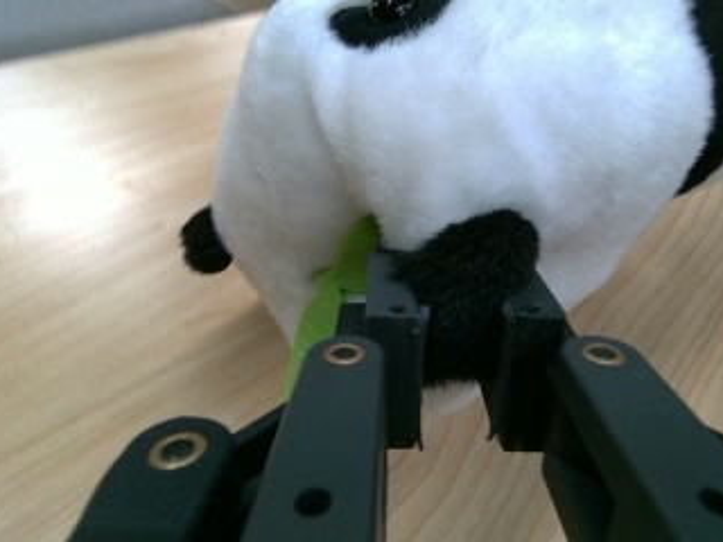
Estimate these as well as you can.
**Is the black ear seen at column 473, row 272 farther from the camera than the spot at pixel column 633, row 303, or is it the other way around?**
the spot at pixel column 633, row 303

**Say whether the spot at pixel column 208, row 409 is located less than 33 cm from the camera that shot this. (yes/no)**
yes

**So is the spot at pixel column 32, row 464 further from the camera than 20 cm, would you say? (yes/no)**
no

**How do the spot at pixel column 57, row 333 and the spot at pixel column 486, row 312 compare, which is closer to the camera?**
the spot at pixel column 486, row 312

**Camera distance of the spot at pixel column 425, row 222?**
approx. 9.4 cm

